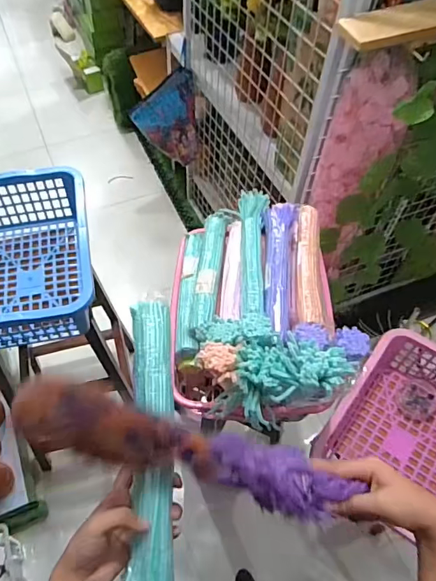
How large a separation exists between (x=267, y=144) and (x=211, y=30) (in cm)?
43.3

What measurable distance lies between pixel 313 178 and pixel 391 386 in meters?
0.55

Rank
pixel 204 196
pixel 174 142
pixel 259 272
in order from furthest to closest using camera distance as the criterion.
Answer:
pixel 204 196
pixel 174 142
pixel 259 272

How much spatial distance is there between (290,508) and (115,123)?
8.594ft

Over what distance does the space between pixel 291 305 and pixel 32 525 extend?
1.22 metres

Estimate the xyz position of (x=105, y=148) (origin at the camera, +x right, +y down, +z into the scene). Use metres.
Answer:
(-0.630, -0.785, 2.466)

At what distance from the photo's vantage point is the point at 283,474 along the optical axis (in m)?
0.43

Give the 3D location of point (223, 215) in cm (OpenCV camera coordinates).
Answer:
(0.9, -16.7, 101.1)

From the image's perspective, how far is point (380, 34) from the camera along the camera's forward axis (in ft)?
2.65

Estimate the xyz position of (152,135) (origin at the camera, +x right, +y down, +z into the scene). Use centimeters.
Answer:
(-25.8, -59.6, 174.4)

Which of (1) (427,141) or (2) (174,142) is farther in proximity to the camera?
(2) (174,142)

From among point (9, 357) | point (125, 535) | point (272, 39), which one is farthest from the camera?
point (9, 357)

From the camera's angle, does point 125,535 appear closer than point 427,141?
Yes

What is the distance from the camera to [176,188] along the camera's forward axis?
7.460ft

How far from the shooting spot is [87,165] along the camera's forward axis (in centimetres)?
237.7

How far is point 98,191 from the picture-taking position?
7.833 ft

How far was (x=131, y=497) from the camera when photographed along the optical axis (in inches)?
17.43

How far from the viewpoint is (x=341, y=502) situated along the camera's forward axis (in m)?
0.45

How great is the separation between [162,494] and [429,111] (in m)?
0.80

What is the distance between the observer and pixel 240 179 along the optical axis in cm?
159.0

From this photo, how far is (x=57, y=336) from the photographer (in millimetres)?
891

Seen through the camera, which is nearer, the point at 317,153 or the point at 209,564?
the point at 317,153

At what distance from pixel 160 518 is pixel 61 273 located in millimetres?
723
